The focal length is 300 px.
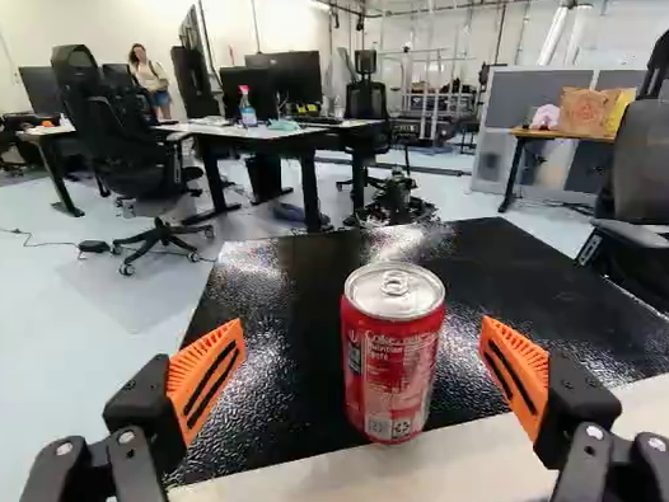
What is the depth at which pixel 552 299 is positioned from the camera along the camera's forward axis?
0.999ft

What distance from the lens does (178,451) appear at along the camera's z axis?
124mm

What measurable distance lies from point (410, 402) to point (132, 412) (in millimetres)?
128

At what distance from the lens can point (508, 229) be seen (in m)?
0.47

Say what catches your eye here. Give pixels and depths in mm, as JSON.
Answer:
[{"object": "red drink can", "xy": [392, 355], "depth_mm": 148}, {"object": "small fridge", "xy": [288, 285], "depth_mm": 357}]

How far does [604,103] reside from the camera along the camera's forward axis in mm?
2009

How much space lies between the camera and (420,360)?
0.15 metres

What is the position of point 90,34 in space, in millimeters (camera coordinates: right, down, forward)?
(-3553, -3166, 4748)

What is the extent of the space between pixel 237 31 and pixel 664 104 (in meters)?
6.75

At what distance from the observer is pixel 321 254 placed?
0.42 m

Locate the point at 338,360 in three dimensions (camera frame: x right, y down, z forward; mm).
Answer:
(4, 91, 251)

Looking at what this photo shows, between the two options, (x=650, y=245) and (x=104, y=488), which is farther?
(x=650, y=245)

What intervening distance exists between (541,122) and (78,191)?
493.2 cm

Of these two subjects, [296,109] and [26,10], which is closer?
[296,109]

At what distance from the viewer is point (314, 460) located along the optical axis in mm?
178

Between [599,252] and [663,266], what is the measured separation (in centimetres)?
22.9

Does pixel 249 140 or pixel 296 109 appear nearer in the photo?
pixel 249 140

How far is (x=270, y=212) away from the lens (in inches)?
115.17
